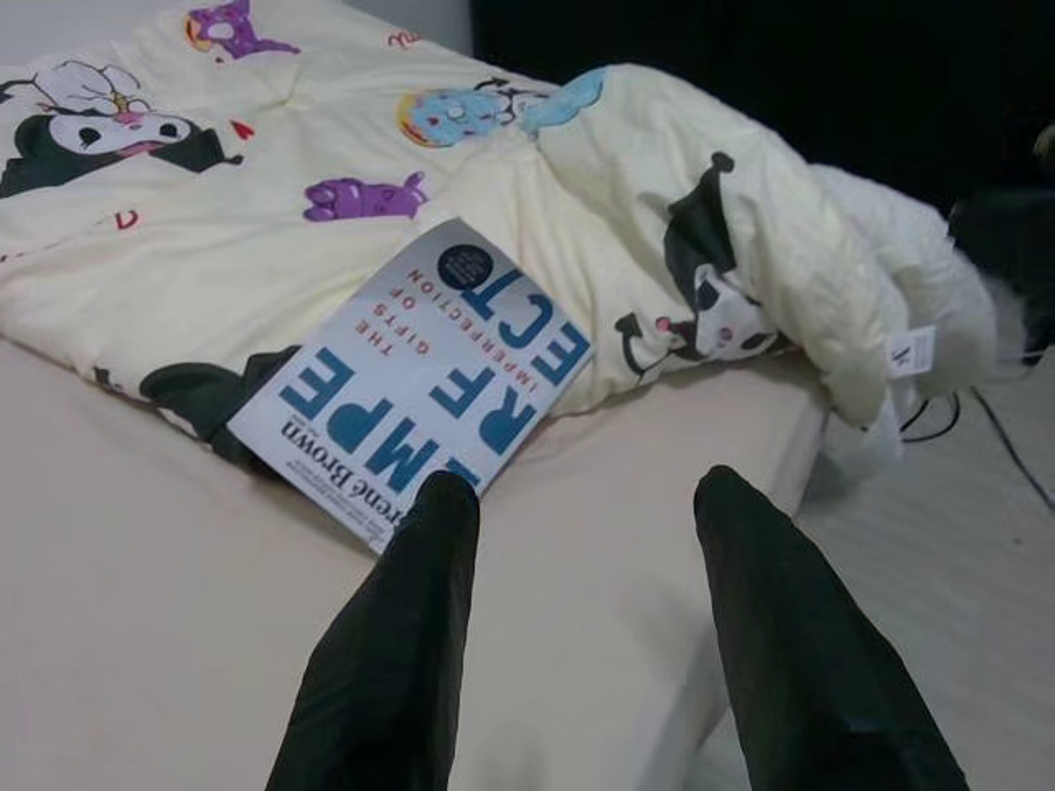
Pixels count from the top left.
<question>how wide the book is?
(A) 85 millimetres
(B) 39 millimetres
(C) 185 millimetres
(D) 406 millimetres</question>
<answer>C</answer>
